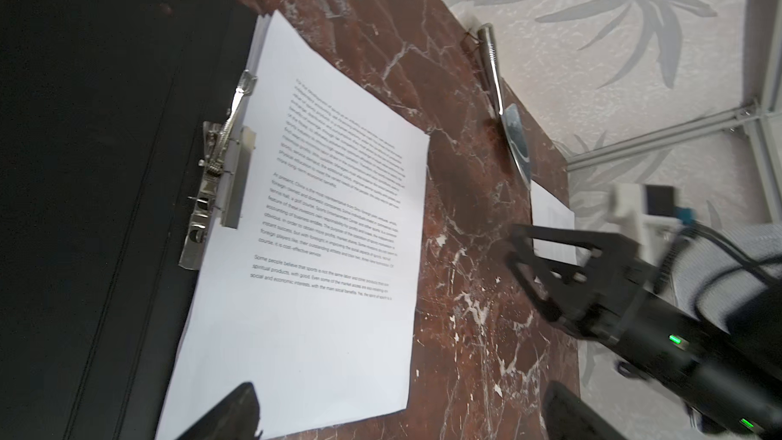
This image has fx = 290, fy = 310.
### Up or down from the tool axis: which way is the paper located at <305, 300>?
It's down.

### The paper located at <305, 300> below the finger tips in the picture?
No.

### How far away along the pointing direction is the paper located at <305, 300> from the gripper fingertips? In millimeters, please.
Looks like 135 millimeters.

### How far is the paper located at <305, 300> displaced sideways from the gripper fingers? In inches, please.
3.0 inches left, more or less.

